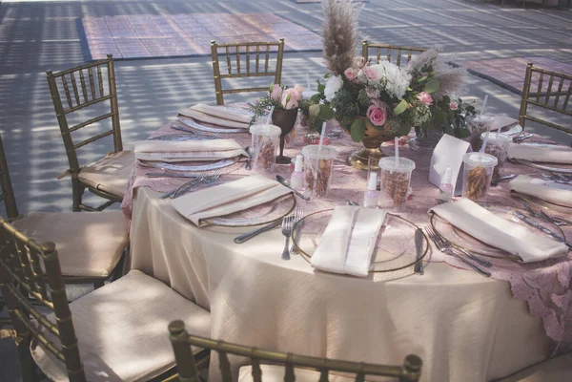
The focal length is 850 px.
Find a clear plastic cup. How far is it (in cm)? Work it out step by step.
Position in the image: (317, 169)
Endpoints: (316, 197), (318, 145)
Size in the image = √((318 - 316)² + (197 - 145)²) = 52 px
True size ≈ 13.7 cm
Distance = focal length × true size / size in the image = 850 × 13.7 / 52 = 223.9 cm
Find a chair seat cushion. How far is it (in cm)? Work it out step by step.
Position in the image: (80, 239)
Endpoints: (13, 222), (123, 249)
Size in the image = √((123 - 13)² + (249 - 222)²) = 113 px
True size ≈ 34.1 cm
Distance = focal length × true size / size in the image = 850 × 34.1 / 113 = 256.5 cm
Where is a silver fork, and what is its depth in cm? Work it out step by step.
Position in the image: (450, 251)
Endpoints: (424, 228), (490, 276)
Size in the image = √((490 - 424)² + (276 - 228)²) = 82 px
True size ≈ 19.7 cm
Distance = focal length × true size / size in the image = 850 × 19.7 / 82 = 204.2 cm
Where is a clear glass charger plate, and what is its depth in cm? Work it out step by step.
Position in the image: (385, 245)
Endpoints: (293, 230), (428, 248)
Size in the image = √((428 - 293)² + (248 - 230)²) = 136 px
True size ≈ 33.2 cm
Distance = focal length × true size / size in the image = 850 × 33.2 / 136 = 207.5 cm
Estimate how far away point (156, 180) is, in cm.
236.3
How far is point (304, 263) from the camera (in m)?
2.00
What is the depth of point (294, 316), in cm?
201.5
